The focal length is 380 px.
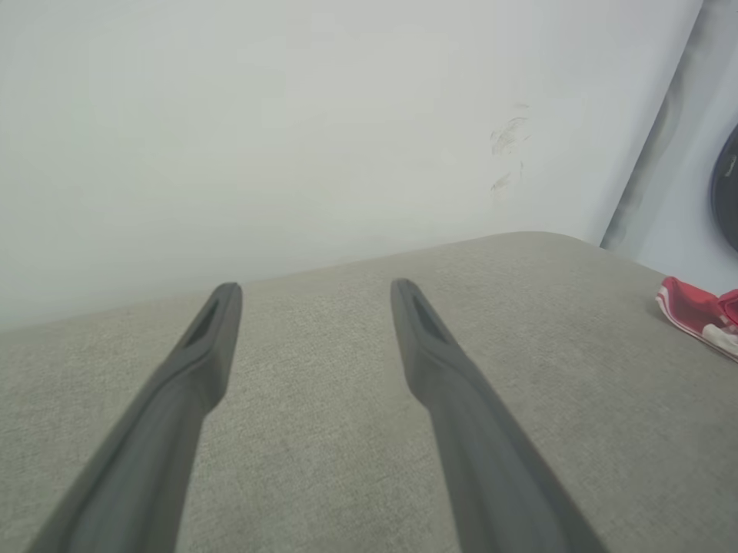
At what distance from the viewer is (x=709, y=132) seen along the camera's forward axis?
0.86 meters

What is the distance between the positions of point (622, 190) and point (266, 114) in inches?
36.45

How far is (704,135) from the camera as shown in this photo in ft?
2.85

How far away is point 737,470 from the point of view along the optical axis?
9.76 inches

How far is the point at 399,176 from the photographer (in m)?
0.62

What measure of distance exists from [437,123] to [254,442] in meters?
0.56

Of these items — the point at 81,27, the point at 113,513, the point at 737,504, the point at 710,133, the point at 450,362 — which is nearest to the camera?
the point at 113,513

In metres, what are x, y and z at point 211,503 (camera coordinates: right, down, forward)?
(-0.078, 0.113, 0.182)

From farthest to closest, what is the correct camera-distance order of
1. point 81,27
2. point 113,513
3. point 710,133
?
point 710,133, point 81,27, point 113,513

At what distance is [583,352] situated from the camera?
325 millimetres

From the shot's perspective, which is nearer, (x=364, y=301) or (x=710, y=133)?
(x=364, y=301)

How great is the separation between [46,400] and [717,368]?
51.7 centimetres

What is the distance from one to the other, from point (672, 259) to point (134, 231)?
1.23m

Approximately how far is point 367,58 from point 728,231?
99.8 cm

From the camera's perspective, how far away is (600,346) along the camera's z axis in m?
0.34

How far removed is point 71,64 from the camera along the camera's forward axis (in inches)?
13.40

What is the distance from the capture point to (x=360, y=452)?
0.716ft

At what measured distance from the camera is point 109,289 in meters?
0.46

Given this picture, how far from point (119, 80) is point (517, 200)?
726 mm

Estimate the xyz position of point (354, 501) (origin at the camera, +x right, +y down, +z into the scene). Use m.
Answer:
(-0.008, 0.115, 0.194)

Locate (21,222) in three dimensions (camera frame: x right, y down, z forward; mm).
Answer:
(-388, -60, 376)

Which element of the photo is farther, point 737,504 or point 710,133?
point 710,133

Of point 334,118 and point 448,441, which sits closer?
point 448,441
